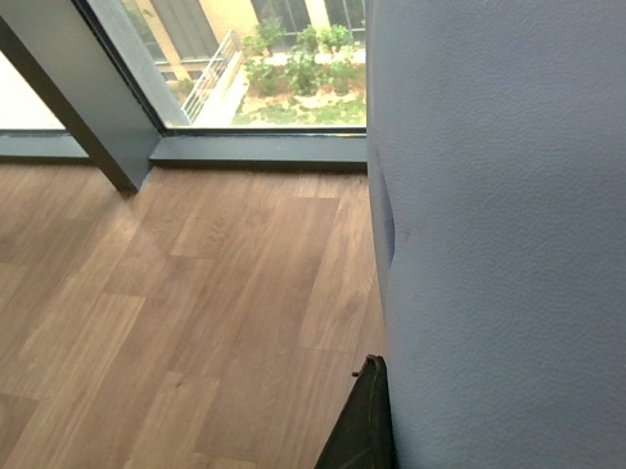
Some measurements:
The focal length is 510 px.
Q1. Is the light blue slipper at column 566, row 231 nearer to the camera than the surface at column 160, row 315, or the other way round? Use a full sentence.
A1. Checking the surface at column 160, row 315 against the light blue slipper at column 566, row 231, the one with less depth is the light blue slipper at column 566, row 231.

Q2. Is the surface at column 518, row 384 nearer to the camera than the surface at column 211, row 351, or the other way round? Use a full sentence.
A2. Checking the surface at column 211, row 351 against the surface at column 518, row 384, the one with less depth is the surface at column 518, row 384.

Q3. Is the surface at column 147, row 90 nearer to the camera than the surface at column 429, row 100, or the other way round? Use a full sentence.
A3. Checking the surface at column 429, row 100 against the surface at column 147, row 90, the one with less depth is the surface at column 429, row 100.

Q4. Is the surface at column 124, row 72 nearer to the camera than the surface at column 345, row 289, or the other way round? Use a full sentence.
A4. Checking the surface at column 345, row 289 against the surface at column 124, row 72, the one with less depth is the surface at column 345, row 289.

